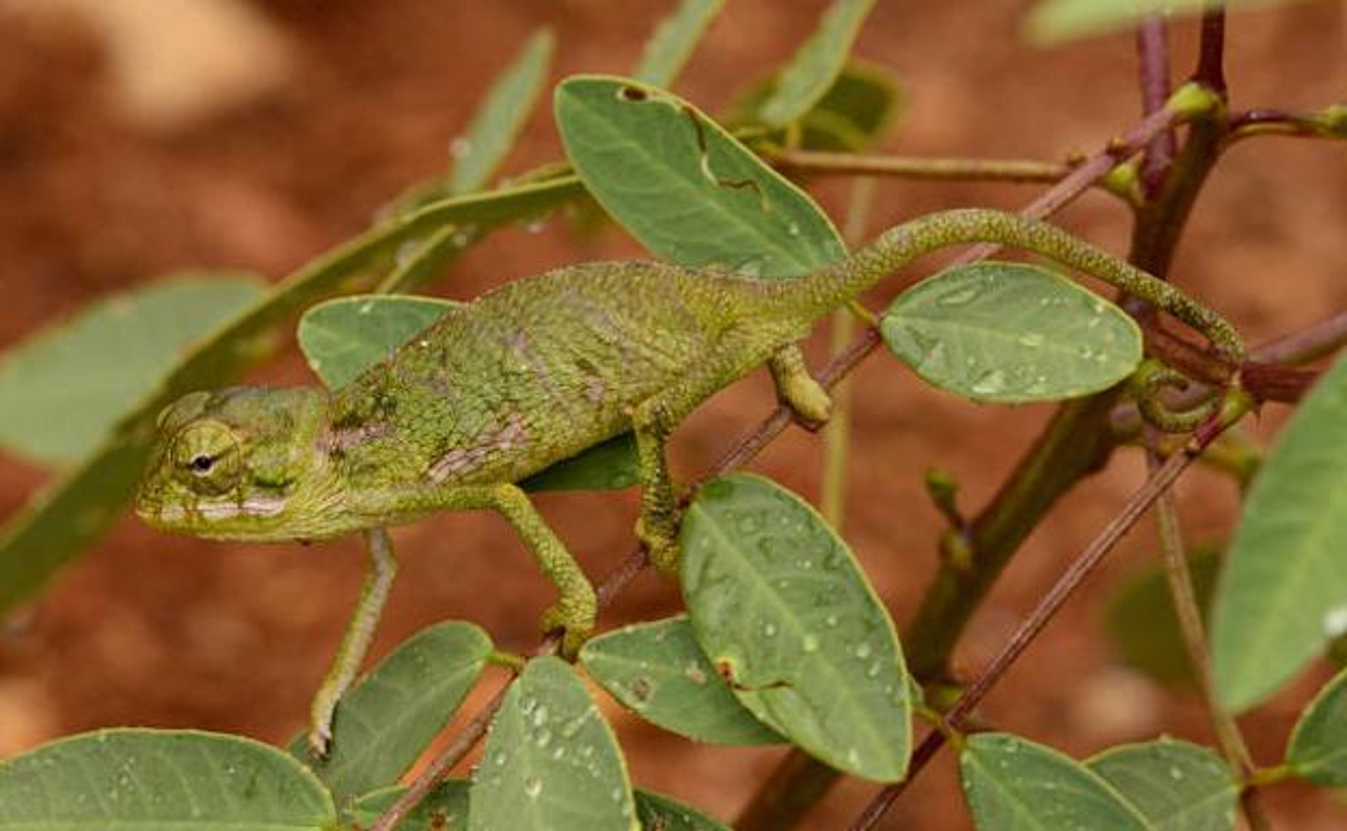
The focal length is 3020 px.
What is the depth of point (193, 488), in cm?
32.3
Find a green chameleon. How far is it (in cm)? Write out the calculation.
Position in the image: (534, 409)
Endpoints: (154, 521), (1155, 279)
Size in pixels = sqrt((1155 - 154)**2 + (521 - 279)**2) = 1030 px
Real size ~ 10.6 cm
Depth = focal length * real size / size in pixels = 3020 * 10.6 / 1030 = 31.1 cm
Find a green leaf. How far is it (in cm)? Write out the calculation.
Position in the image: (404, 320)
Endpoints: (314, 307), (629, 484)
Size in pixels = sqrt((629 - 314)**2 + (484 - 307)**2) = 361 px
Real size ~ 3.7 cm
Depth = focal length * real size / size in pixels = 3020 * 3.7 / 361 = 31.0 cm
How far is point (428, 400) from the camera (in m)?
0.315
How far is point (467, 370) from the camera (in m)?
0.311
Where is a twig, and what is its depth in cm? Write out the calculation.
Position in the image: (918, 167)
Endpoints: (767, 160), (1067, 173)
Size in pixels = sqrt((1067 - 767)**2 + (173 - 160)**2) = 300 px
Real size ~ 3.3 cm
Depth = focal length * real size / size in pixels = 3020 * 3.3 / 300 = 33.2 cm
